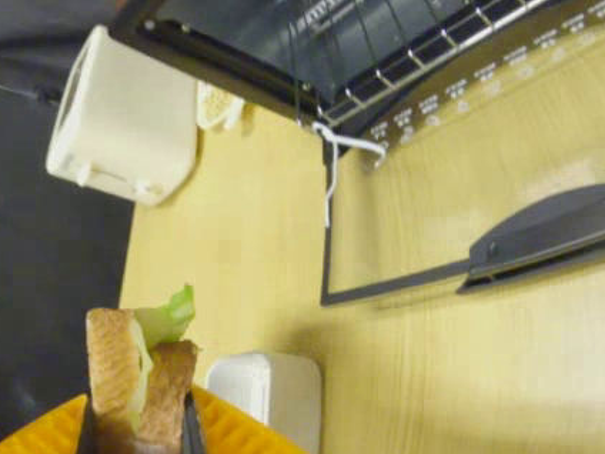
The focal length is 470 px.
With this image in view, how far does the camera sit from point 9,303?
71.3 cm

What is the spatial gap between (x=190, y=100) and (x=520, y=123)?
0.404 m

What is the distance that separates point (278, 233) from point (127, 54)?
1.045ft

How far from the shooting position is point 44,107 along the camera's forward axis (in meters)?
0.879

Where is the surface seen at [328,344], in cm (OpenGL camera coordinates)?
(2.1, -8.7, -29.9)

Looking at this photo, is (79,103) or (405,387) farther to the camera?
(79,103)

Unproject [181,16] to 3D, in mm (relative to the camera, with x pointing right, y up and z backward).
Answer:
(-58, 133, -228)

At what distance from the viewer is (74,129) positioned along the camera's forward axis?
1.394 ft

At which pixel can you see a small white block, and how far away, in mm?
(274, 391), 229 mm

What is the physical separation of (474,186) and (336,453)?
0.190 metres

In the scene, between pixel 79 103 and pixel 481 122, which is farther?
pixel 79 103

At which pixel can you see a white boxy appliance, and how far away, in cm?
(124, 124), 45.2 cm

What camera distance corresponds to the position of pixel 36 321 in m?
0.737

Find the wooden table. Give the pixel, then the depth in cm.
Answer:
(498, 433), 18.8 cm

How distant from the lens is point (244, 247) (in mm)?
420

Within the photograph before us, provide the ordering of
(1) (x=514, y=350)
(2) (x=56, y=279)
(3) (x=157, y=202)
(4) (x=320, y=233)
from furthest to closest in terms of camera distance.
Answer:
1. (2) (x=56, y=279)
2. (3) (x=157, y=202)
3. (4) (x=320, y=233)
4. (1) (x=514, y=350)

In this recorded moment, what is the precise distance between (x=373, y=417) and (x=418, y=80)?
0.740 ft

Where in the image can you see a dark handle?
(571, 233)

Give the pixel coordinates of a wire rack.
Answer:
(470, 14)

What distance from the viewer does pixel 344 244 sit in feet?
1.026

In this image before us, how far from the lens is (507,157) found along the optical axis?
0.794 ft

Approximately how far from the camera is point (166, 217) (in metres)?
0.559
